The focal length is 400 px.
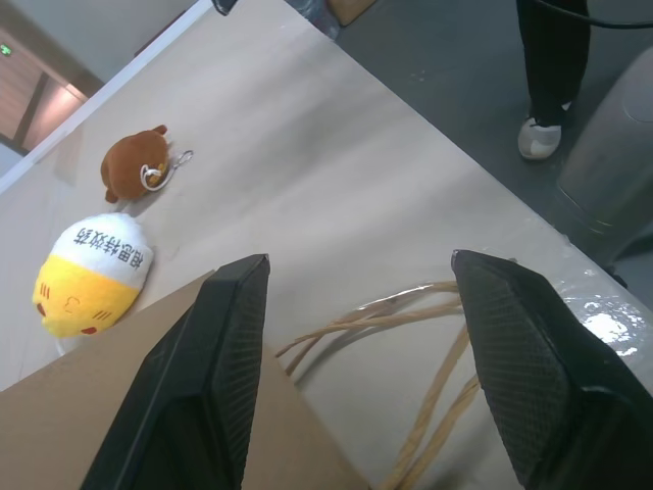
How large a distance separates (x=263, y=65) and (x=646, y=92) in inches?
13.22

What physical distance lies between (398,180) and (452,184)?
0.109 feet

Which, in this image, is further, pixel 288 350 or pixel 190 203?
pixel 190 203

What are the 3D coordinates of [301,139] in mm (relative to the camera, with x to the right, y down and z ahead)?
(-18, -81, 304)

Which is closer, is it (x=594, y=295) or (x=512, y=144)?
(x=594, y=295)

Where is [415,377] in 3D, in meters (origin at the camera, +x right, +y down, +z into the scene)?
(0.038, 0.055, 0.169)

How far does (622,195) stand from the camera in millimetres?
344

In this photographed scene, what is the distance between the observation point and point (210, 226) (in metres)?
0.311

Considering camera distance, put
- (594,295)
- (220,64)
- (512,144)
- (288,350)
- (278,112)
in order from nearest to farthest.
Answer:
(594,295) < (288,350) < (278,112) < (220,64) < (512,144)

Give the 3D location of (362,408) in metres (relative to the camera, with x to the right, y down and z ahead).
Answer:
(0.016, 0.070, 0.173)

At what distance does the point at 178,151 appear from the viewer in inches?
16.07

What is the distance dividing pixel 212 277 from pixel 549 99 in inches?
41.54

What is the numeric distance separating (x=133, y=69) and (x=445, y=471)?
0.764 meters

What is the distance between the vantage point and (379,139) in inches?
10.17

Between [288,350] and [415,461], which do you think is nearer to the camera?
[415,461]

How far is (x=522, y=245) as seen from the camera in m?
0.175

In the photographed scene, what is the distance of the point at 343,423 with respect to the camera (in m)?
0.174

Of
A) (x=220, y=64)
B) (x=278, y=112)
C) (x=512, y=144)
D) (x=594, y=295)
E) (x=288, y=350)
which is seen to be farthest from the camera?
(x=512, y=144)

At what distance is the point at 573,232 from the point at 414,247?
0.940 ft

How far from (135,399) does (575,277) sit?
161mm

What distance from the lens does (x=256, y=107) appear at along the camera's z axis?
0.369 metres

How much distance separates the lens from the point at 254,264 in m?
0.094

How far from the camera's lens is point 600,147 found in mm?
347
